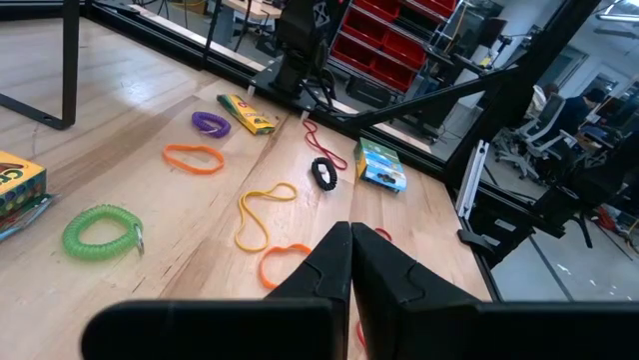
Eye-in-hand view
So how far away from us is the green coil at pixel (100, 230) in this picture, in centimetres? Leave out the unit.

24.6

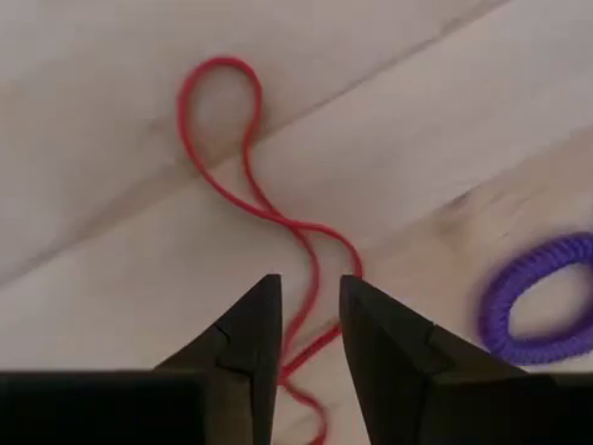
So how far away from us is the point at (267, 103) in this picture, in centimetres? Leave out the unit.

10.9

